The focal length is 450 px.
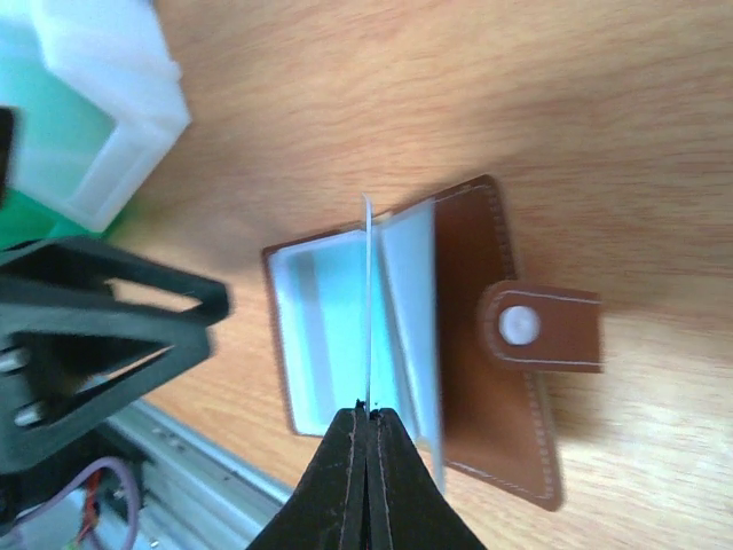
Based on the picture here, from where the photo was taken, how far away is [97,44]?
244 millimetres

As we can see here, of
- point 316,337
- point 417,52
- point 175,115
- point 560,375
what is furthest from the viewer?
point 175,115

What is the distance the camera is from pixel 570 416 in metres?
0.16

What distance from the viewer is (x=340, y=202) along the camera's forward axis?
214 mm

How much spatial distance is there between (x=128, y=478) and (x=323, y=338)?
0.28 m

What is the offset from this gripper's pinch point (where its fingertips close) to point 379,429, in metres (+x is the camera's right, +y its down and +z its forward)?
(0.002, -0.006, -0.016)

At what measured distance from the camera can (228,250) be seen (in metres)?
0.28

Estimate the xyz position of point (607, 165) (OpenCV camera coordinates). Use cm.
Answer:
(7.8, -3.4, 14.2)

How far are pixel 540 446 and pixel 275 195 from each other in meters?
0.17

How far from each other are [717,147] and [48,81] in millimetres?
408

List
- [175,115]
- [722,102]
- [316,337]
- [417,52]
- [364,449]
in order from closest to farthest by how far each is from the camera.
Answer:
1. [364,449]
2. [722,102]
3. [417,52]
4. [316,337]
5. [175,115]

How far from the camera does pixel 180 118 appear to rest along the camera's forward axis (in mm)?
277

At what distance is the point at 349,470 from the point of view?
0.07 meters

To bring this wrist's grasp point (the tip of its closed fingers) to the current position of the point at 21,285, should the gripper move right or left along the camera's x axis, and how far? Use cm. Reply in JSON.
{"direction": "left", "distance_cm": 11.7}

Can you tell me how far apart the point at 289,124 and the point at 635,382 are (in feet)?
0.62

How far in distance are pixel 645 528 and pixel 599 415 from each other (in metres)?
0.04

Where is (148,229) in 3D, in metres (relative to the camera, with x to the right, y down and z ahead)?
(-0.161, -0.031, 0.336)

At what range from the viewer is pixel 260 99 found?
0.24 metres

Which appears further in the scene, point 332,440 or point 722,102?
point 722,102

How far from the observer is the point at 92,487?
0.40 metres

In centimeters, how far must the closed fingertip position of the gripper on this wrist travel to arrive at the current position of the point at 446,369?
8.0

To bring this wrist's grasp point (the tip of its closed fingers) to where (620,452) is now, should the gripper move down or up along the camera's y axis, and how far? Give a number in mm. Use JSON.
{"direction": "down", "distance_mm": 26}

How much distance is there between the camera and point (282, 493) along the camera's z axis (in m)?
0.28

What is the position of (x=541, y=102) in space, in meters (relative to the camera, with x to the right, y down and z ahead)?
(0.061, -0.058, 0.153)

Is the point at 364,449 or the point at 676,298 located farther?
the point at 676,298

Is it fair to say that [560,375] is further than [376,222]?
No

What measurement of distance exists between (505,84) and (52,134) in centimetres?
31.7
